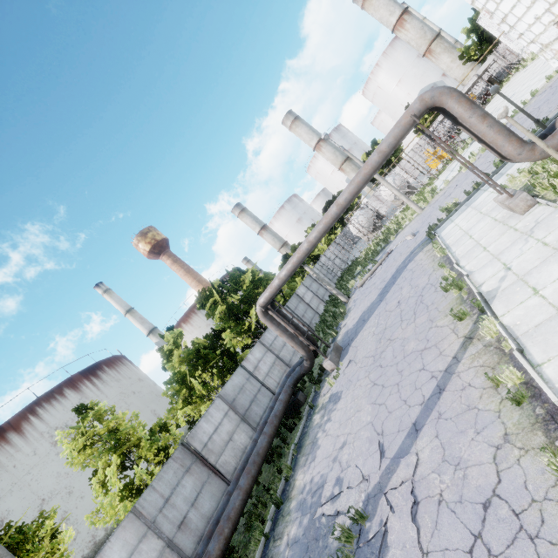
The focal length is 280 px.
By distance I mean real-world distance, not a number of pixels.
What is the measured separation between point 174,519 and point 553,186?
1791 centimetres

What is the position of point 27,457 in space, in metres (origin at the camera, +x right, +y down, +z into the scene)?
(-49.30, 34.95, 54.69)

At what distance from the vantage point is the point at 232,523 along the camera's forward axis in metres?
9.19

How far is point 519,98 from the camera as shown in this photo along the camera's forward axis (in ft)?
75.7

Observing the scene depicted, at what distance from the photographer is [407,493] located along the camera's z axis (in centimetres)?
564

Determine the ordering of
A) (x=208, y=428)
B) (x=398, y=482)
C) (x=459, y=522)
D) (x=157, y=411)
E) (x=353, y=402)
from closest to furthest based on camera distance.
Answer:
1. (x=459, y=522)
2. (x=398, y=482)
3. (x=353, y=402)
4. (x=208, y=428)
5. (x=157, y=411)

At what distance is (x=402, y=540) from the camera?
198 inches

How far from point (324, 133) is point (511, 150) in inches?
612

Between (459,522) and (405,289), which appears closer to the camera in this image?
(459,522)

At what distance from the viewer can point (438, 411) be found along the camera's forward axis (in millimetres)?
6516

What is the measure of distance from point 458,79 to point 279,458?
100487 mm

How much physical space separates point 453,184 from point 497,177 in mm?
7376

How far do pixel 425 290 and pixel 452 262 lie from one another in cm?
155

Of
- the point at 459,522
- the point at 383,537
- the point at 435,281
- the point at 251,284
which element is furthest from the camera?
the point at 251,284

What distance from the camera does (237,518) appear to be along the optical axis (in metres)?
9.39

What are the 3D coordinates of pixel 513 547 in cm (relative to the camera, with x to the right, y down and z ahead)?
(315, 361, 374)

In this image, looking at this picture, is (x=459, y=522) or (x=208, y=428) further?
(x=208, y=428)

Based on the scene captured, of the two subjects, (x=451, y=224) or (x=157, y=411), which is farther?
(x=157, y=411)

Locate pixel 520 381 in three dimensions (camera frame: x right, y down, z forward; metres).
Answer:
(4.61, 1.95, 5.32)

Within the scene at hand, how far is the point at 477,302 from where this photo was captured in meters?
7.93

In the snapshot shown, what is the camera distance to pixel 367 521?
236 inches

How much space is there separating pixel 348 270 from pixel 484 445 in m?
30.4

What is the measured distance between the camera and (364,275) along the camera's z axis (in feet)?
83.8
